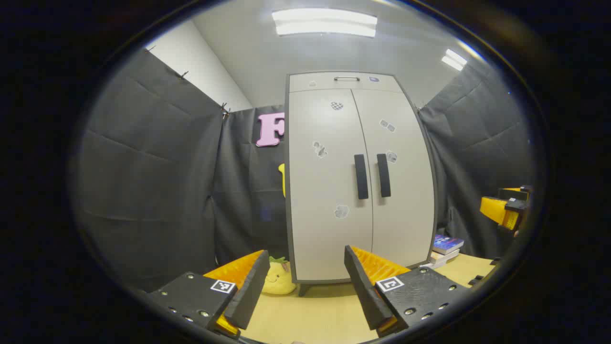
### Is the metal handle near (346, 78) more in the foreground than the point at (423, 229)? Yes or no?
no

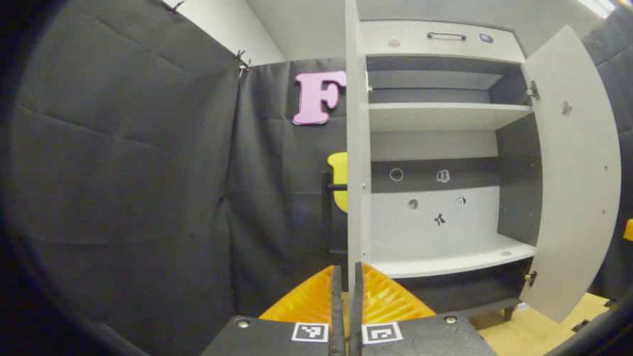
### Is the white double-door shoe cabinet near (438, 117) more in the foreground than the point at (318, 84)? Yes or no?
yes

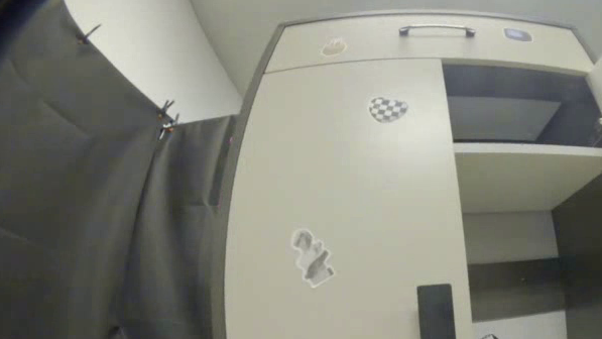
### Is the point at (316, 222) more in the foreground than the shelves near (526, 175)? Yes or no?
yes

